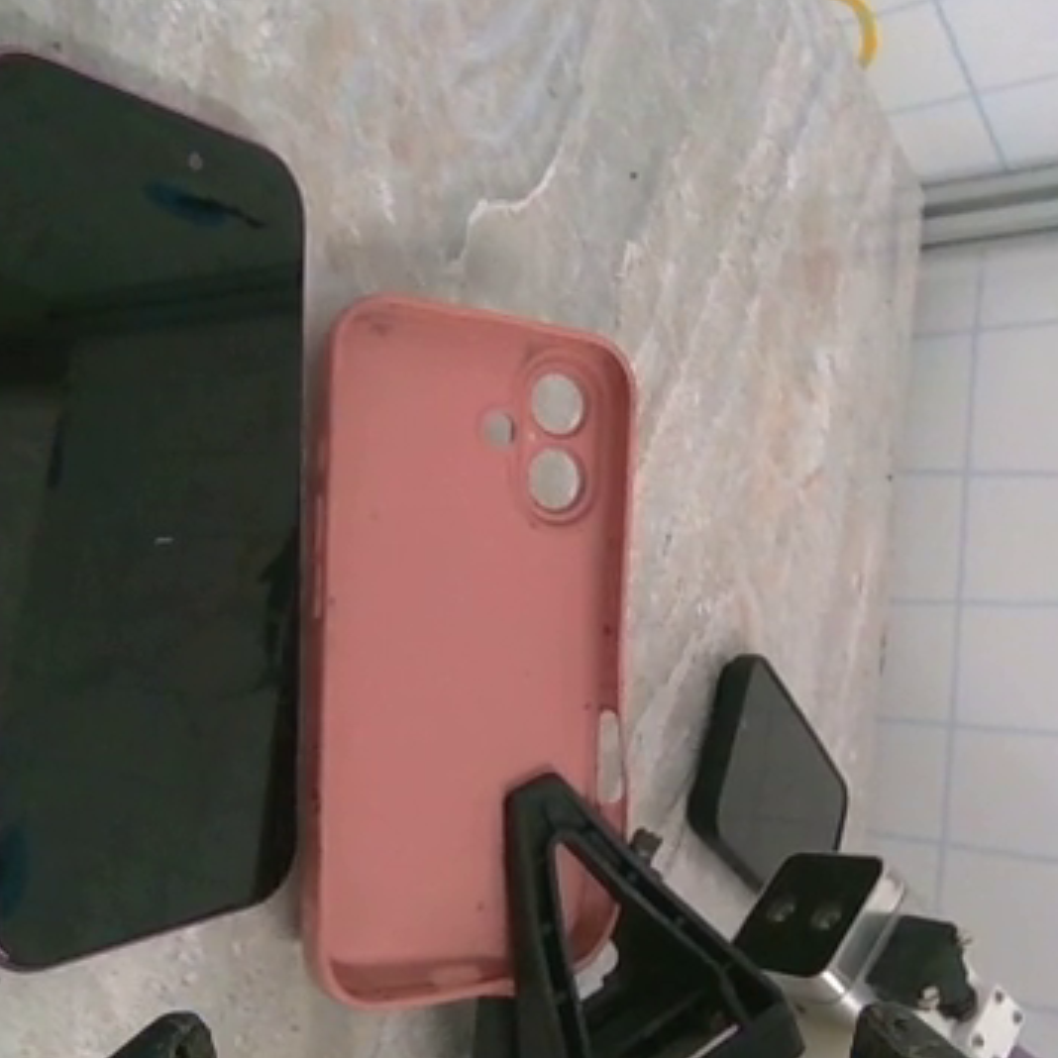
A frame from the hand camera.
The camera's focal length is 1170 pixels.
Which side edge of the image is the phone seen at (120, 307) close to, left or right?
Left.
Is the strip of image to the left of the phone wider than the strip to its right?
No.
